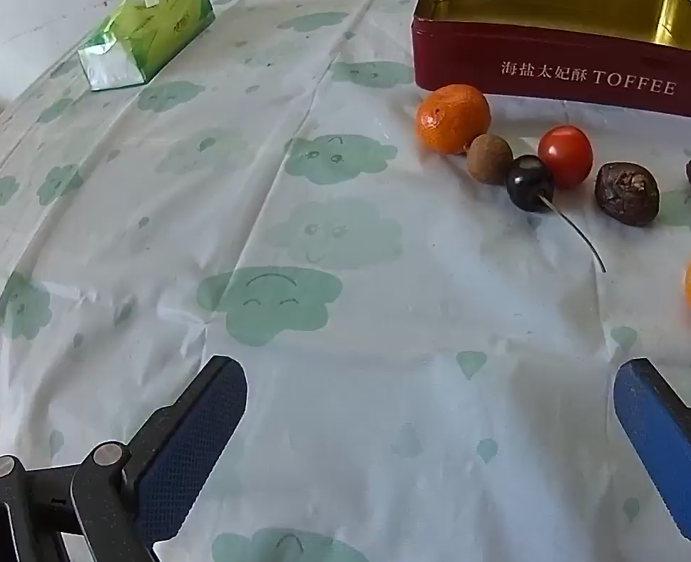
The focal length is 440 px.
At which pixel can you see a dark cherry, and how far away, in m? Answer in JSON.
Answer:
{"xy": [529, 183], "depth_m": 0.184}

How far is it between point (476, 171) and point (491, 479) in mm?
144

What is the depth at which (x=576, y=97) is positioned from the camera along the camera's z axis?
237 mm

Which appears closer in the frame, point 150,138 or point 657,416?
point 657,416

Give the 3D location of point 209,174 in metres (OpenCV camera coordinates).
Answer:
(-0.086, -0.063, 0.259)

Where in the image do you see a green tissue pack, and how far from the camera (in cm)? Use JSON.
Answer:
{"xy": [146, 35], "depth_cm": 33.7}

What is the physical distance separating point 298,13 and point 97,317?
350mm

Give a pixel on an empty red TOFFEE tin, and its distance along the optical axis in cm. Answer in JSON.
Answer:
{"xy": [577, 78], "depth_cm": 22.6}

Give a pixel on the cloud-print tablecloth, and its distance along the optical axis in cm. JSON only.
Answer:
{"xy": [321, 249], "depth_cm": 21.0}

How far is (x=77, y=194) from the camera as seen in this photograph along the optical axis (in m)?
0.281

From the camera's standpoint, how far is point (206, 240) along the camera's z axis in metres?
0.227

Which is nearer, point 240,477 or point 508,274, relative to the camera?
point 240,477

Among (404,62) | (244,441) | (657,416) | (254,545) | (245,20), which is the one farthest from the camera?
(245,20)

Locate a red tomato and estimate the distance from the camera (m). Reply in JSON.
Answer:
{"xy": [565, 155], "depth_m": 0.187}

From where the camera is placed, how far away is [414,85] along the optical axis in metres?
0.276

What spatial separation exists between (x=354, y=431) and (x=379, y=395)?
0.056 feet

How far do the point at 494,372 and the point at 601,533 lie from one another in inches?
2.97

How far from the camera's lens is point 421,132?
0.722ft

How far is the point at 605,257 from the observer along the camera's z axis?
6.91 inches

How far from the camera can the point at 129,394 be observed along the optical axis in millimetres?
184

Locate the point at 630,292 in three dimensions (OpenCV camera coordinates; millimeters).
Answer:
(123, 8, 163)

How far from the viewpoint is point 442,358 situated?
0.549ft
